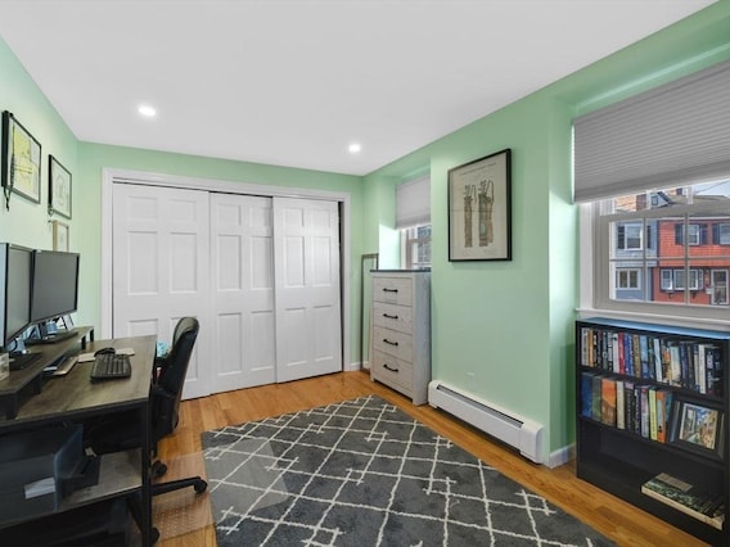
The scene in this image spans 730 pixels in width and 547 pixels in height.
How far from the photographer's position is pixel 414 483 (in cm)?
208

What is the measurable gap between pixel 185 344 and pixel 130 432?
0.49 meters

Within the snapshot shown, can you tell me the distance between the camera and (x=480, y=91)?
231 centimetres

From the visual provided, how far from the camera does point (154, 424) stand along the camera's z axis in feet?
5.93

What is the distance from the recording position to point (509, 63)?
6.55 feet

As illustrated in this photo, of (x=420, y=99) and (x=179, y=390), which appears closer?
(x=179, y=390)

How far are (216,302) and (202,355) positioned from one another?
52cm

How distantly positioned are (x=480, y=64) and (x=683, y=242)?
145 centimetres

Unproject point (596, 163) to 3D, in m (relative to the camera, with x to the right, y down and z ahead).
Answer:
(1.39, -0.66, 2.20)

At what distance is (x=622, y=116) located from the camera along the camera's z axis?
209 centimetres

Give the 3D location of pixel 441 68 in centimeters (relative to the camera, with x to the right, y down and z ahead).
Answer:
(43, -114, 204)

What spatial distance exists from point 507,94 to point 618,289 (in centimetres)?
141

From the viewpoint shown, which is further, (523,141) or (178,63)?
(523,141)

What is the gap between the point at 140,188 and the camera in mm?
3276

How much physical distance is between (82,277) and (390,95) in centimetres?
289

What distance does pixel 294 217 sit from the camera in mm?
3978

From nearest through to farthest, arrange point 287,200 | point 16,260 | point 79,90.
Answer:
point 16,260 < point 79,90 < point 287,200

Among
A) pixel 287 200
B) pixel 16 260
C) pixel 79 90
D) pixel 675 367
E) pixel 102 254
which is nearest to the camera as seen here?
pixel 16 260

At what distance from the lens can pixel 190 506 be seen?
1.89m

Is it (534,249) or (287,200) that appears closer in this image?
(534,249)

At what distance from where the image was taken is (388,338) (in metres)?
3.60

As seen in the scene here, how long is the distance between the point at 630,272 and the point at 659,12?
1.32 metres

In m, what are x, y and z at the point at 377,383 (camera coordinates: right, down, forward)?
(0.13, 1.16, 3.85)
